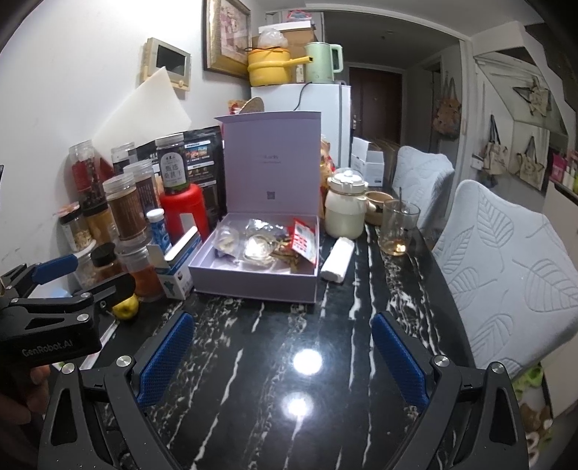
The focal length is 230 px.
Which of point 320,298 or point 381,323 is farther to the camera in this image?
point 320,298

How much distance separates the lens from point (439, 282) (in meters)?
0.40

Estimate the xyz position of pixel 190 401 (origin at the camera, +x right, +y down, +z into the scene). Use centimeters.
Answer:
(-12.3, 20.8, 20.9)

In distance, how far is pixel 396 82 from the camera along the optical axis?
2888 mm

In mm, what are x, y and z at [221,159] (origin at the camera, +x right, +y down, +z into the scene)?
(-164, -189, 526)

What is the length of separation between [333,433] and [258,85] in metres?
1.29

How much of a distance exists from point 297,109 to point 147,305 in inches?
42.17

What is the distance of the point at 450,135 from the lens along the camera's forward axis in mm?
1628

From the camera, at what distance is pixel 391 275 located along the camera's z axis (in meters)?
0.42

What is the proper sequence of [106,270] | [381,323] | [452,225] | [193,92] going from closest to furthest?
1. [381,323]
2. [106,270]
3. [452,225]
4. [193,92]

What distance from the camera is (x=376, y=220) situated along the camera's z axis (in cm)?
60.0

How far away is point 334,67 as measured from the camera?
0.94 meters

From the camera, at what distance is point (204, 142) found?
49.3 centimetres

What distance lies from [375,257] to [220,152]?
1.447ft

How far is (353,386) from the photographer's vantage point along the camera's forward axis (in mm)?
234

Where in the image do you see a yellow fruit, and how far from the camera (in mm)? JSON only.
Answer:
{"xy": [125, 308], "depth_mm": 295}

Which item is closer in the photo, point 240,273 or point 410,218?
point 240,273

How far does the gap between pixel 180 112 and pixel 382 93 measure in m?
3.70
